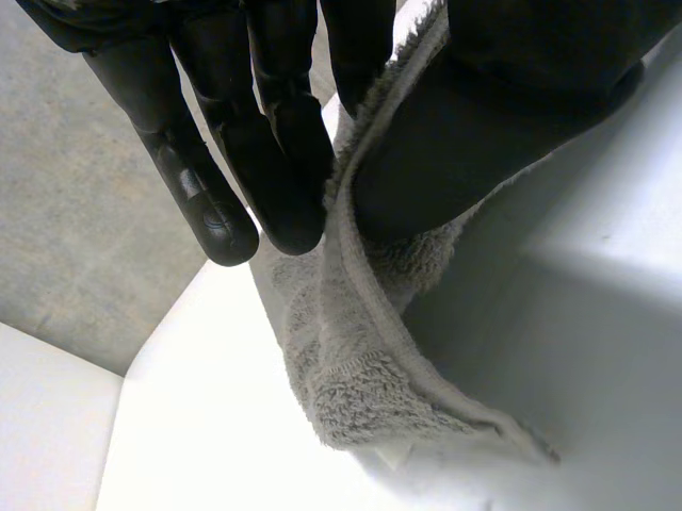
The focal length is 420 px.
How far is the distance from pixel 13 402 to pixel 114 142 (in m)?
0.35

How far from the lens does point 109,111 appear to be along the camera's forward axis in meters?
0.57

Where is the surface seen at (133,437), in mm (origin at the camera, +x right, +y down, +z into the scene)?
(-228, 196, 455)

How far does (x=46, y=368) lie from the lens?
1.823ft

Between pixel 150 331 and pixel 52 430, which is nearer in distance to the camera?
pixel 52 430

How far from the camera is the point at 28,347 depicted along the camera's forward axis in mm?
571

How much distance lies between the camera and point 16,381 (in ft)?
1.66

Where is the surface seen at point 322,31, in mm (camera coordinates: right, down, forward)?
(-30, -353, 644)

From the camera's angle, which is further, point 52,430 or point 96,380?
point 96,380

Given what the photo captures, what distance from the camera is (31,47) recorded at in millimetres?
524

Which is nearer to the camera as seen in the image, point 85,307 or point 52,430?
point 52,430

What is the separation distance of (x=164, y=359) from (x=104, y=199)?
0.25 m

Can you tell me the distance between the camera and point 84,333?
0.63m

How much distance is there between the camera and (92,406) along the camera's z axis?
54.8cm

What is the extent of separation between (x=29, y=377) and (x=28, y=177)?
26.4 centimetres

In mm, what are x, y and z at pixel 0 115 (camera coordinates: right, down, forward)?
(-437, -184, 531)

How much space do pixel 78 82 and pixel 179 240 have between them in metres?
0.25

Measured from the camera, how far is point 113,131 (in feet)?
1.90

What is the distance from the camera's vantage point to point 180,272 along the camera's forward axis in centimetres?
66.0

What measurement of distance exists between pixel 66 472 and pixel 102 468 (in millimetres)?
37

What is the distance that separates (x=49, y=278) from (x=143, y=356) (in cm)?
17.3
